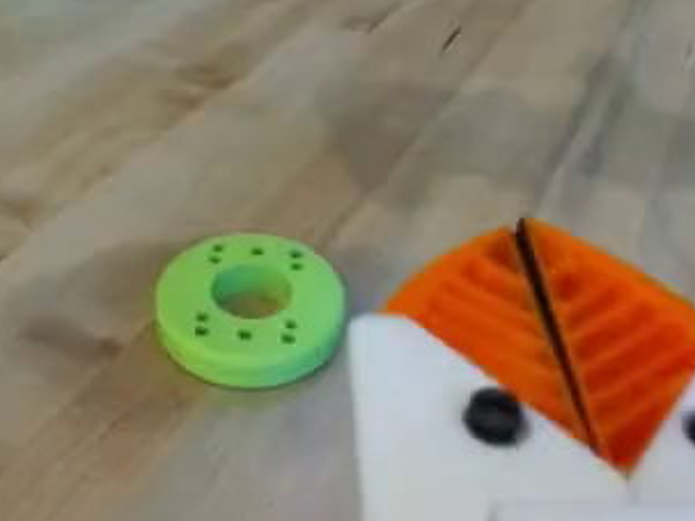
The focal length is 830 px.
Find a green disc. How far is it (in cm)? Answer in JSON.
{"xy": [251, 292], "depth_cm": 40.8}
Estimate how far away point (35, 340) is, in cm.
38.0
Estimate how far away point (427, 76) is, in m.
0.613
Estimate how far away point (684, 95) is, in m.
0.620
